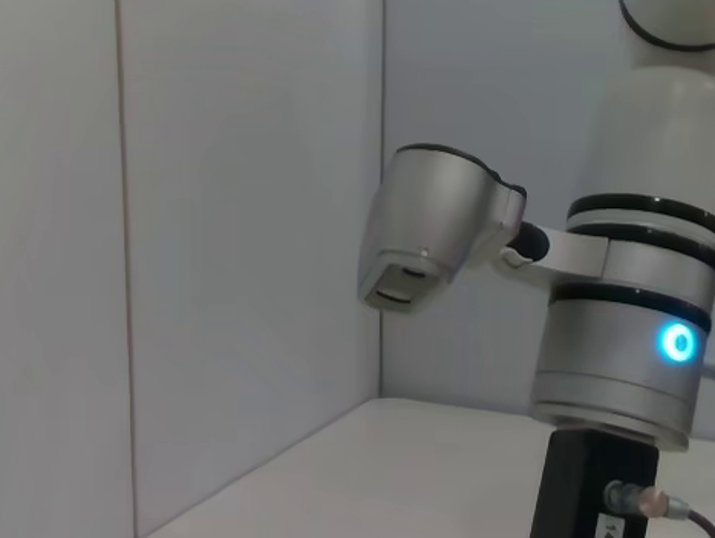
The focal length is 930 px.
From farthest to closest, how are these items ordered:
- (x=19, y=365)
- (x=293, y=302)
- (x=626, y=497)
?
1. (x=293, y=302)
2. (x=19, y=365)
3. (x=626, y=497)

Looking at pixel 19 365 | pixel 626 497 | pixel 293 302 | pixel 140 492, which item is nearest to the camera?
pixel 626 497

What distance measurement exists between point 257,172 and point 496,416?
0.355 m

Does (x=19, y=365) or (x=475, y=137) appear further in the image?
(x=475, y=137)

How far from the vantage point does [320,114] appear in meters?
0.787

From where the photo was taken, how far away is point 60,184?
1.651 ft

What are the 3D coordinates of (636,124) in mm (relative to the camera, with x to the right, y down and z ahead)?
(106, -55, 364)

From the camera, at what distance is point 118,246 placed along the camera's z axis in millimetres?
553

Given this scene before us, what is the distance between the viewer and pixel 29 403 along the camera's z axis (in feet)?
1.617

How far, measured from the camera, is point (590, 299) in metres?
0.346

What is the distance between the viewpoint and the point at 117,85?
0.540 meters

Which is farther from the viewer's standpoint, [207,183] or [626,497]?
[207,183]

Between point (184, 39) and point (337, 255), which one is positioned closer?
point (184, 39)

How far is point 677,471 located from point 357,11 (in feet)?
1.559

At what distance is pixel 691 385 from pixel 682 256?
4.6 centimetres

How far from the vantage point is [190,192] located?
61.8 centimetres

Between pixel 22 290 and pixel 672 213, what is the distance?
1.053ft

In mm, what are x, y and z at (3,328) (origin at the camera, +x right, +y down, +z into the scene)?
(-180, 31, 473)

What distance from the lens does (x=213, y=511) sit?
645 millimetres

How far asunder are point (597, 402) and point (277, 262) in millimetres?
434

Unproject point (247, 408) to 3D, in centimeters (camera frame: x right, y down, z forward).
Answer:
(-8.4, 10.6, 70.5)

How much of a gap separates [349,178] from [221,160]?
219 millimetres

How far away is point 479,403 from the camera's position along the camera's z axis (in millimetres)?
911
